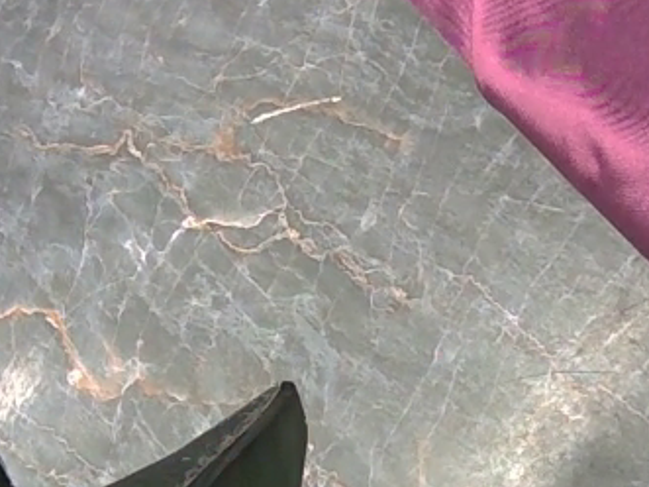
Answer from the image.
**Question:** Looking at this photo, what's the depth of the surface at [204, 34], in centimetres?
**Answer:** 30.3 centimeters

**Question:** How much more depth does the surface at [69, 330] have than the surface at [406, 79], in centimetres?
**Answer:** 5.9 centimeters

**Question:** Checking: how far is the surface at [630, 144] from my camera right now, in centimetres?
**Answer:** 17.2 centimeters

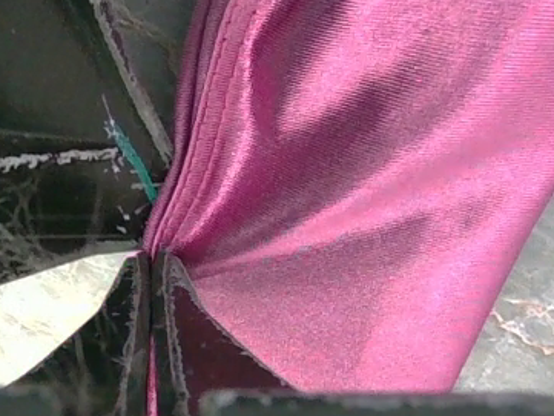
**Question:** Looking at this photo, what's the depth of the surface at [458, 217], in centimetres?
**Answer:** 14.9 centimeters

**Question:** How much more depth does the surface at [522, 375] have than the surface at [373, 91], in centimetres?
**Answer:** 3.5 centimeters

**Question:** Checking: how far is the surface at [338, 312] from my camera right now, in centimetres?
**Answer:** 15.4 centimeters

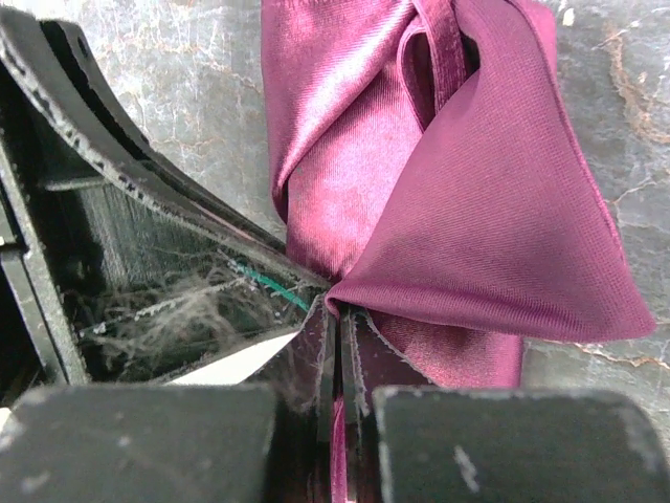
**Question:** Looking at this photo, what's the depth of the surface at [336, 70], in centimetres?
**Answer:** 13.4 centimeters

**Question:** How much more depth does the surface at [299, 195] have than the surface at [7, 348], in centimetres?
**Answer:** 4.1 centimeters

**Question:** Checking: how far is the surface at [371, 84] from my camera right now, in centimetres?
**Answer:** 13.5 centimeters

